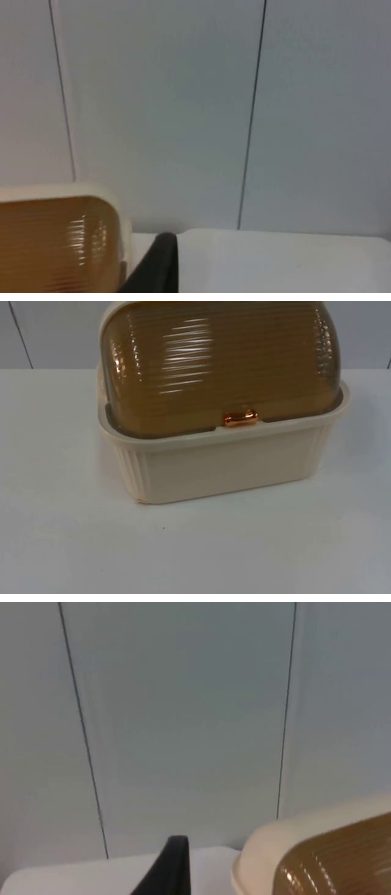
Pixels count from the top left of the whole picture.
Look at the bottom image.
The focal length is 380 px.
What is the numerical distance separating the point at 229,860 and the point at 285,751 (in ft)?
0.897

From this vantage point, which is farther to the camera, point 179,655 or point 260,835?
point 179,655

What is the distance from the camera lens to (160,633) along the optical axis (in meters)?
0.657

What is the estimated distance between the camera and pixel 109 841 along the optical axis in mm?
844

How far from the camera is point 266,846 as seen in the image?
0.551 meters

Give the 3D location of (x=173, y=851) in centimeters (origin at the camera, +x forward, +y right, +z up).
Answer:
(10.4, -0.6, -2.8)

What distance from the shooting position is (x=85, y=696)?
687mm

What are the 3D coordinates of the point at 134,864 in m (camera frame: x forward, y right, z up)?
(0.834, -0.135, -0.256)

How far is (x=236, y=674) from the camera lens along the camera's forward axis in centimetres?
71.2

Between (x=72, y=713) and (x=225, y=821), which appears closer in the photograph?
(x=72, y=713)

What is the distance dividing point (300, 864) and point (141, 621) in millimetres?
458

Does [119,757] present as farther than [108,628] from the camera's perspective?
Yes

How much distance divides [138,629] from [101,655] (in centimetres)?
7.8

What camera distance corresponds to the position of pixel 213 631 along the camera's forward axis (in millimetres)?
670

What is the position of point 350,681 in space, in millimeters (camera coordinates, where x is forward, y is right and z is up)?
(754, 307, 133)

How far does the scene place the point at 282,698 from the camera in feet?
2.461

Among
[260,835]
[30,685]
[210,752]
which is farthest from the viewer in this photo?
[210,752]

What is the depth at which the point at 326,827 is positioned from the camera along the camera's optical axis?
520 mm

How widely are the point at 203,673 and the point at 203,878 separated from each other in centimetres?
42.2

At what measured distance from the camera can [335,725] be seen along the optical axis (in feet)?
2.610

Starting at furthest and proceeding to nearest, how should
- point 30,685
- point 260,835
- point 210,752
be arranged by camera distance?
point 210,752 → point 30,685 → point 260,835

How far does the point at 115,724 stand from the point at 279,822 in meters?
0.357

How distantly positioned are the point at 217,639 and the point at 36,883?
2.003ft
